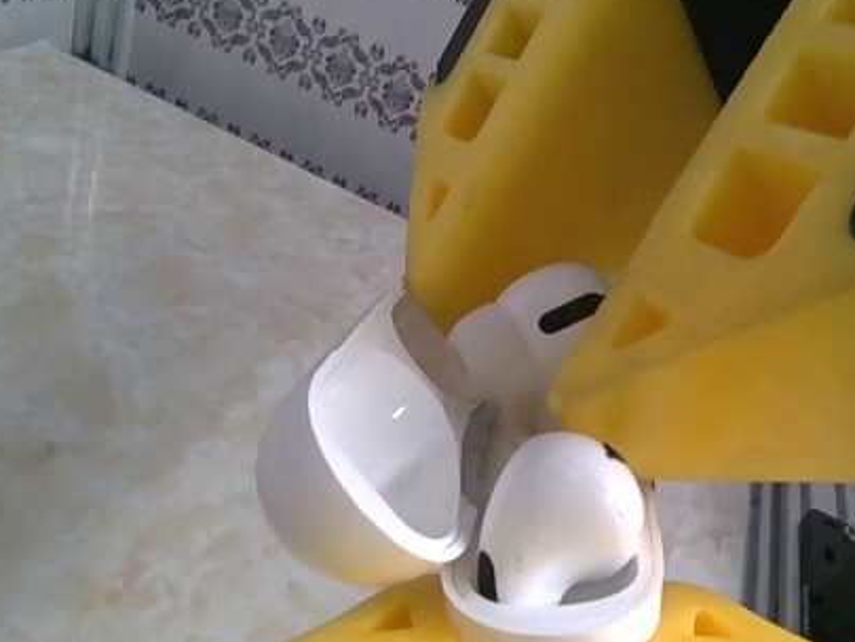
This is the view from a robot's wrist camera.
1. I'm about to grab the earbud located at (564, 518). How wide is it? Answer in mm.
15 millimetres
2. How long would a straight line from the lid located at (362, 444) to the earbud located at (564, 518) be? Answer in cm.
2.0 centimetres
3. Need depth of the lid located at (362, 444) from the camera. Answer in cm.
7.8 centimetres
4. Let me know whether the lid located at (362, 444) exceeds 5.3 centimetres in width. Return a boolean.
false
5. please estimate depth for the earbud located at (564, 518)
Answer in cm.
7.6 centimetres
